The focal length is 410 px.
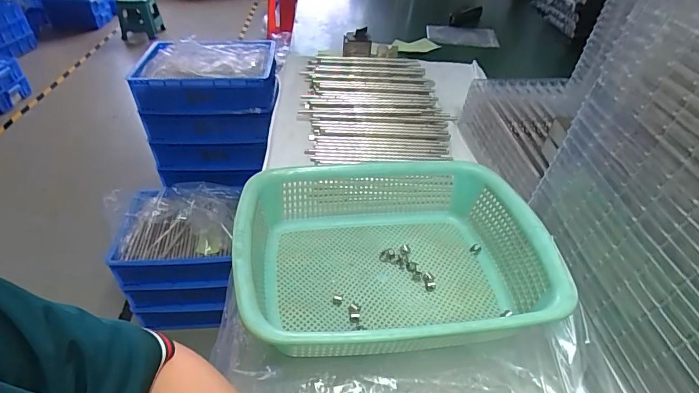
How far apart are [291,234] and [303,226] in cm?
1.8

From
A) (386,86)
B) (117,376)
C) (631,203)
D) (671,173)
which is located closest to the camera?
(117,376)

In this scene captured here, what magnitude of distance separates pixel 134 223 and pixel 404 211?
85.2 cm

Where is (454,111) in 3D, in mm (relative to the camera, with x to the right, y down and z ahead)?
(181, -148, 728)

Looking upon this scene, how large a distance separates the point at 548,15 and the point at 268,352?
114.0cm

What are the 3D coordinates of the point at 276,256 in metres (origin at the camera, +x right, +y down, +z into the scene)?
(-0.084, 0.069, 0.459)

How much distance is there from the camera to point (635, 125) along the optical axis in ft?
1.095

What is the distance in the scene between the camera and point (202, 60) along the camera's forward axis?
1.235 m

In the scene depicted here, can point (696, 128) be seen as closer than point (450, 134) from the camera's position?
Yes

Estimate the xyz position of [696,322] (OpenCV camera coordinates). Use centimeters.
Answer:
(22.5, 8.2, 27.9)

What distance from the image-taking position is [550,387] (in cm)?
36.7

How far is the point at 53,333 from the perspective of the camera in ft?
0.743

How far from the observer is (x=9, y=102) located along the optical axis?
2.097 metres

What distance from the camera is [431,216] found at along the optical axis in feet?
1.709

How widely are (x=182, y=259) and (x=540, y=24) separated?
1.153 m

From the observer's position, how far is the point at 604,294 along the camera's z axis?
358mm

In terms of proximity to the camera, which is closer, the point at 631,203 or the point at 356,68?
the point at 631,203

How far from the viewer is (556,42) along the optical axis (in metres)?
1.086

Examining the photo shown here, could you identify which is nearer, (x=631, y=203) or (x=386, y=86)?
(x=631, y=203)

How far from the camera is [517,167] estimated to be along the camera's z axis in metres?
0.545

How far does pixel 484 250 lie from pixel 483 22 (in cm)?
86.3

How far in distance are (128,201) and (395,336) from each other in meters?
0.982

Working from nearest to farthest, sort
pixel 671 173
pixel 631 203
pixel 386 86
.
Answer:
pixel 671 173 < pixel 631 203 < pixel 386 86
